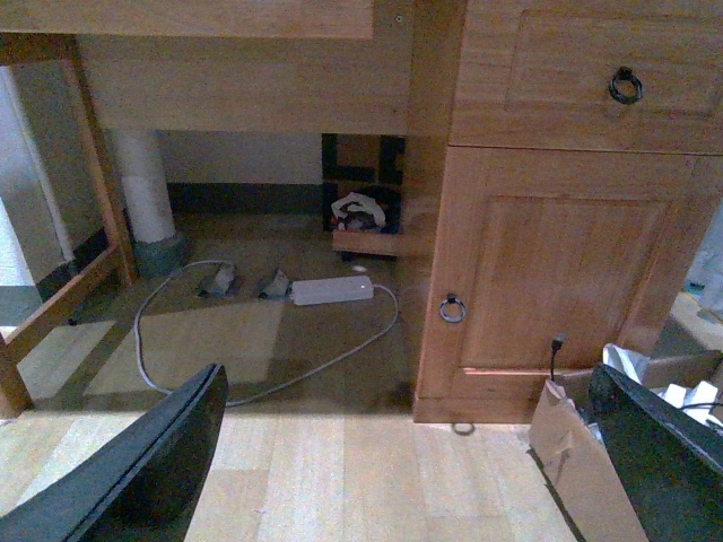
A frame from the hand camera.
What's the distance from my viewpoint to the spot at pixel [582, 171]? Its depth is about 604 mm.
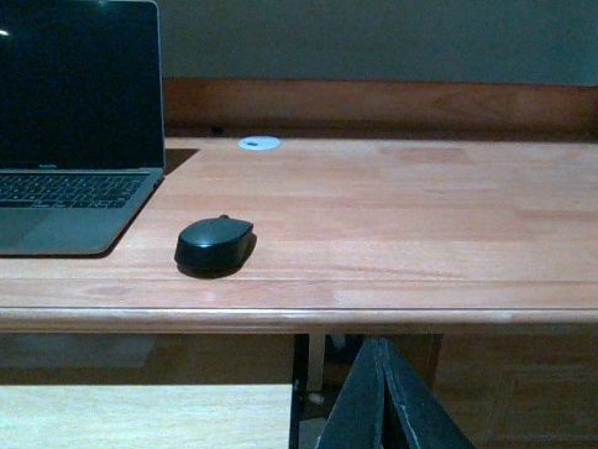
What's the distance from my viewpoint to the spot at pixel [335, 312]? Its depth is about 380 mm.
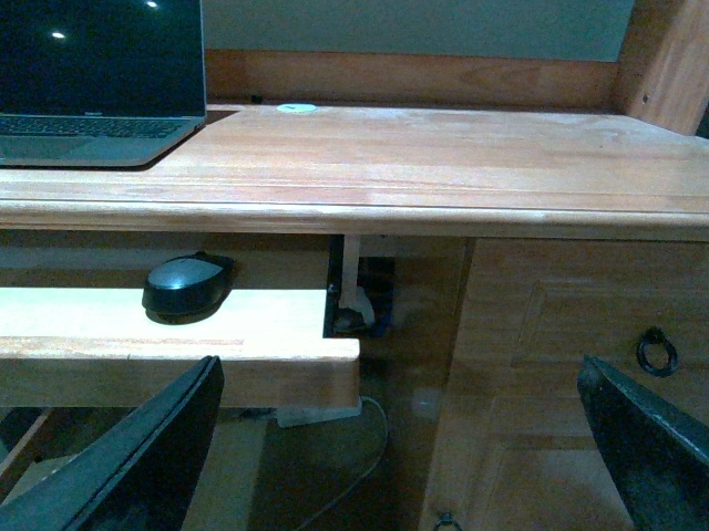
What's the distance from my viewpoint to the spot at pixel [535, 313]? Its depth is about 406 mm.
